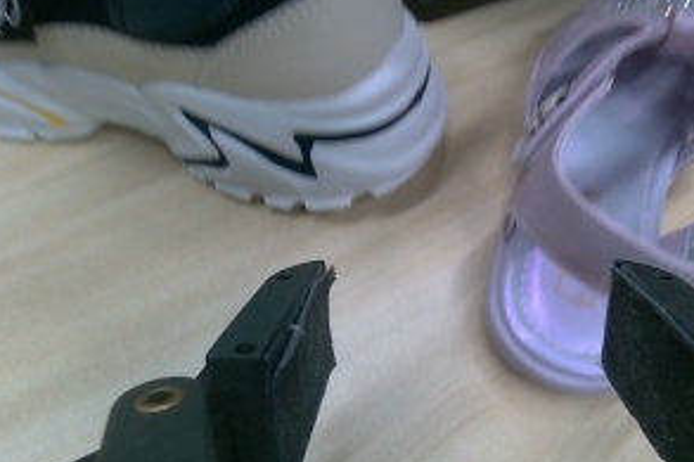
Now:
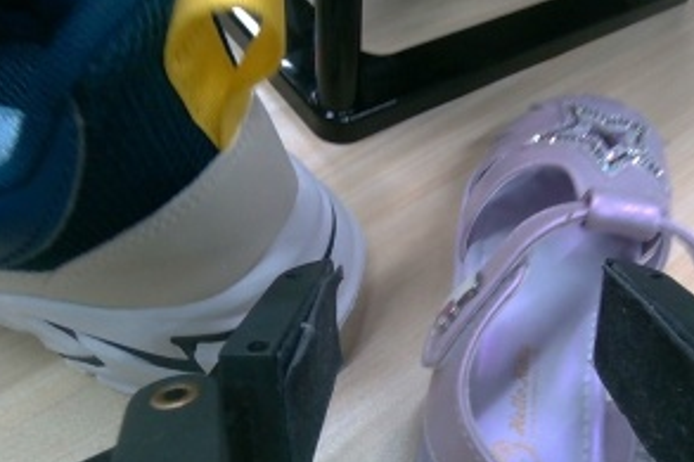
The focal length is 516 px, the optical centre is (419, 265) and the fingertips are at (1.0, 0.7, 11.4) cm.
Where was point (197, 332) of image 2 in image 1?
[316, 131]
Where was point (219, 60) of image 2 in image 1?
out of view
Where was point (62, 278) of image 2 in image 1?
[219, 58]
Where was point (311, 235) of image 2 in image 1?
[414, 62]
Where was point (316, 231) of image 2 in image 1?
[417, 61]
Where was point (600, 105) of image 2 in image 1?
out of view
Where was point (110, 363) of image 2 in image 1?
[233, 162]
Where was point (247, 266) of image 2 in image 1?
[365, 70]
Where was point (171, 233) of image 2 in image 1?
[319, 16]
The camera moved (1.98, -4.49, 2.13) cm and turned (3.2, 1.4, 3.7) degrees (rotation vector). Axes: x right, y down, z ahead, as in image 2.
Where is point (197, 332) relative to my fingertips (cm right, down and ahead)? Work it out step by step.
Match in image 1: (316, 131)
Lens distortion: small
With the camera's turn undone = (316, 131) rotated by (-3.2, -1.4, -3.7) degrees = (297, 168)
Disparity in y = 168 - 332 = -164 px
Pixels from centre = 168 - 265 = -97 px
Depth = (focal length * move down - pixels from centre * move ahead) / disparity = (516 * (-4.49) - (-97) * 2.13) / (-164) = (-2316.84 - (-206.61)) / (-164) = -2110.23 / (-164) = 12.9 cm
Right of the camera = (x - centre x) * depth / focal length = (197 - 419) * 12.9 / 516 = -5.6 cm
Down from the camera = (y - centre y) * depth / focal length = (332 - 265) * 12.9 / 516 = 1.7 cm
Offset = (right, down, depth) - fingertips = (-5.6, 1.7, 12.9) - (1.0, 0.7, 11.4) = (-6.6, 1.0, 1.5) cm
Between the fingers? no
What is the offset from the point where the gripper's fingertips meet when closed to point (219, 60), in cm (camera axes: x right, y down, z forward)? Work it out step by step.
Match in image 1: out of view, so can't triangulate
Depth: about 9.6 cm
Right of the camera = (x - centre x) * depth / focal length = (219 - 419) * 9.6 / 516 = -3.7 cm
Down from the camera = (y - centre y) * depth / focal length = (60 - 265) * 9.6 / 516 = -3.8 cm
Offset = (right, down, depth) - fingertips = (-3.7, -3.8, 9.6) - (1.0, 0.7, 11.4) = (-4.7, -4.5, -1.8) cm
Between the fingers? no
